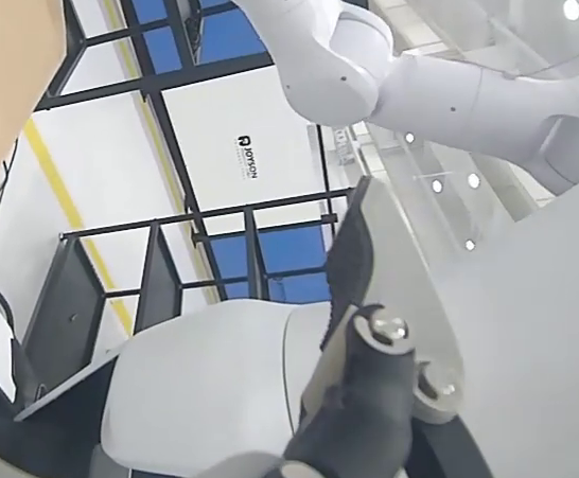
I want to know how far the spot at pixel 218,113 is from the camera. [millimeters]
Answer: approx. 3321 millimeters
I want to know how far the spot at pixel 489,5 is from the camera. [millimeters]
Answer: approx. 5279 millimeters
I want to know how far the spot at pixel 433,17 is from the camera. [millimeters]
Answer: approx. 5370 millimeters
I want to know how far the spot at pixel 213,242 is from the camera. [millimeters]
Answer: approx. 3897 millimeters
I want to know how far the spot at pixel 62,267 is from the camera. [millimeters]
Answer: approx. 1764 millimeters
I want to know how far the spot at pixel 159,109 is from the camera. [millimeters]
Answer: approx. 3199 millimeters
